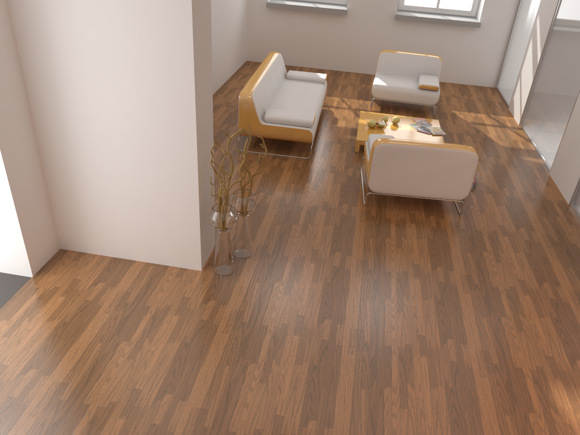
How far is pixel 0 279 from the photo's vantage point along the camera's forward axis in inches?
169

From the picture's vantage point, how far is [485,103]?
25.0 feet

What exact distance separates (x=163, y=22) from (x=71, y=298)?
189cm

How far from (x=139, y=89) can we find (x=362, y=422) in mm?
2322

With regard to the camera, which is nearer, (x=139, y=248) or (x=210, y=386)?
(x=210, y=386)

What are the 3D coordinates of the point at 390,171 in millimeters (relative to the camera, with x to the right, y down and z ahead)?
(893, -405, 4460)

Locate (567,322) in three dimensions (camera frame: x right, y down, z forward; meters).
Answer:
(1.93, 0.73, 3.48)

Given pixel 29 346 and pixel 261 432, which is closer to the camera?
pixel 261 432

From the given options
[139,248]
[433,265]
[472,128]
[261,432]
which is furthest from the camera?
[472,128]

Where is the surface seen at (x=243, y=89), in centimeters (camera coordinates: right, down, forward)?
(-50, -136, 535)

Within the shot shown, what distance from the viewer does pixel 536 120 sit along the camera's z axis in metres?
6.27

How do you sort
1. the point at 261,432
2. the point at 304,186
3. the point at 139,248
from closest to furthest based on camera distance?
the point at 261,432
the point at 139,248
the point at 304,186

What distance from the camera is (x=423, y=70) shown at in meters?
7.23

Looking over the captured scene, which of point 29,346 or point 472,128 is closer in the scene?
point 29,346

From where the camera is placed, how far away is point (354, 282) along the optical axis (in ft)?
12.2

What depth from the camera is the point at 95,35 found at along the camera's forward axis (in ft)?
9.65

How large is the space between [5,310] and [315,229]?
7.76 feet

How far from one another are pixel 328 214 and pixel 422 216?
0.87m

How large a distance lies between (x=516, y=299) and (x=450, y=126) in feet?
11.7

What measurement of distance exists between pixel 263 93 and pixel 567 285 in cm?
358

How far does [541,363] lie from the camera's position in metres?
3.14

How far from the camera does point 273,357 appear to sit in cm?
305

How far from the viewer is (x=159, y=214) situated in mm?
3520
